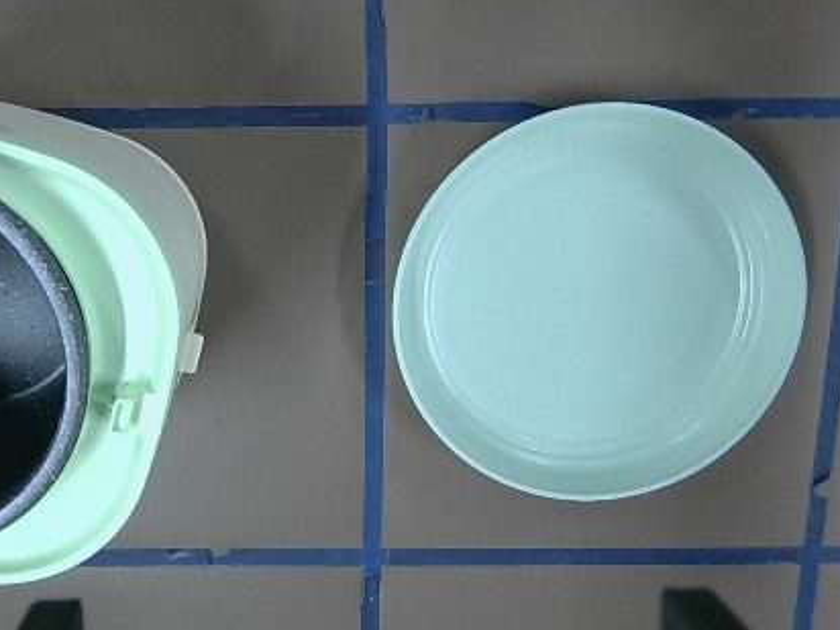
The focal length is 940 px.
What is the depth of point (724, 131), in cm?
46.7
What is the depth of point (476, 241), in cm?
46.9
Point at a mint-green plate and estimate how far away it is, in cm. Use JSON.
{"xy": [602, 282], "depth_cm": 47.7}
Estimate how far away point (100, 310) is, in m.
0.32
